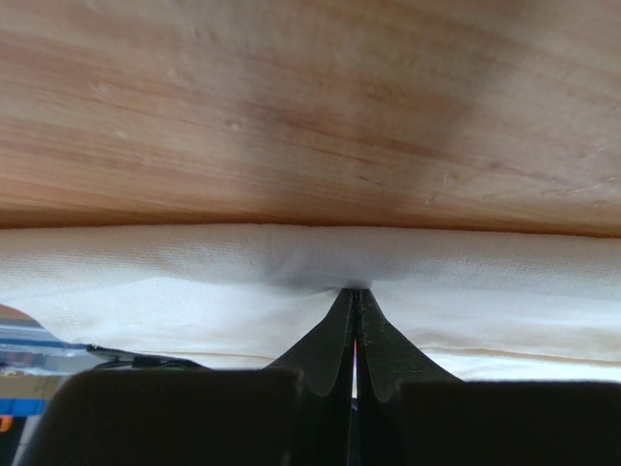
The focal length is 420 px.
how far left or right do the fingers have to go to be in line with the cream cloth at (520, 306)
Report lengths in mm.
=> 55 mm right
